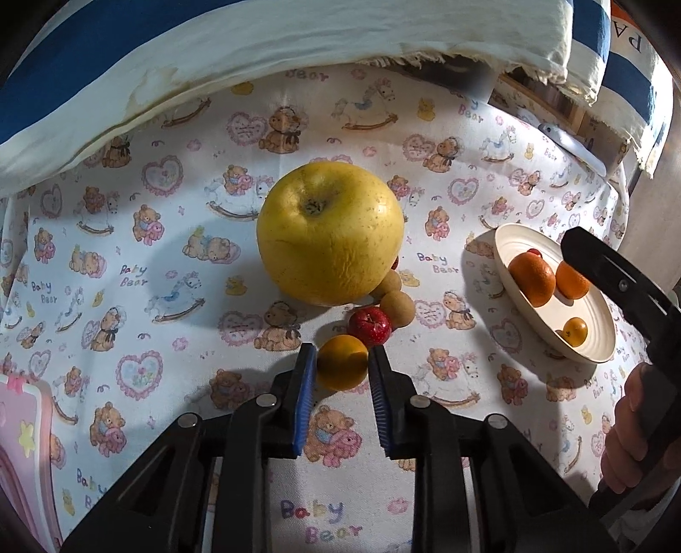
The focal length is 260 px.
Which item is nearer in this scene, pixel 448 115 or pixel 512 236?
pixel 448 115

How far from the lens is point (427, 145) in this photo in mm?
180

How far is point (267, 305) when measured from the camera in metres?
0.167

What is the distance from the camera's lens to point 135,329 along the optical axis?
135 mm

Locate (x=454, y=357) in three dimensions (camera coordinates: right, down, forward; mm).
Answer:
(77, 49, 159)

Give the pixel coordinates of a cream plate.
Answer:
[594, 351]

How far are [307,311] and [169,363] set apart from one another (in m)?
0.096

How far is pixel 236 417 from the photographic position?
0.220 feet

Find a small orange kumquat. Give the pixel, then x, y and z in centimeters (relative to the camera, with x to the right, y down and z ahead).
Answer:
[341, 367], at (0.1, 3.7, 11.3)

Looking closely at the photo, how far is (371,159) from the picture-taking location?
0.186 meters

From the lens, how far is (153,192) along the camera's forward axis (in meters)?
0.156

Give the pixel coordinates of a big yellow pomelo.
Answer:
[330,232]

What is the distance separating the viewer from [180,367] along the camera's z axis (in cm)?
12.7

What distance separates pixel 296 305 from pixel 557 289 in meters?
0.281

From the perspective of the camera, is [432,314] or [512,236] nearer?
[432,314]

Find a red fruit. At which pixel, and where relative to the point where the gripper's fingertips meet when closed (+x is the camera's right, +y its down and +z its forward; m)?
(369,326), offset (0.018, -0.011, 0.015)

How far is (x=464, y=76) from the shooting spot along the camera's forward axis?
14.8 centimetres

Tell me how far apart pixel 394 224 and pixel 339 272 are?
3.9cm

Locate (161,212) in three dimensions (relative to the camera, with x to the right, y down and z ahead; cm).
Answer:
(-14.0, -5.7, 16.7)

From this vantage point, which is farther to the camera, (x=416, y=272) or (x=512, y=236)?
(x=512, y=236)

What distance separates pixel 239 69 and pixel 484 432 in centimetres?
16.4
